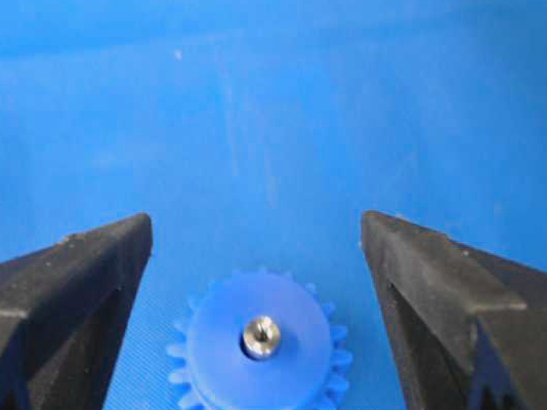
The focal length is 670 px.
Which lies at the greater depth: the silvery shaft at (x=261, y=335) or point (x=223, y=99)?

point (x=223, y=99)

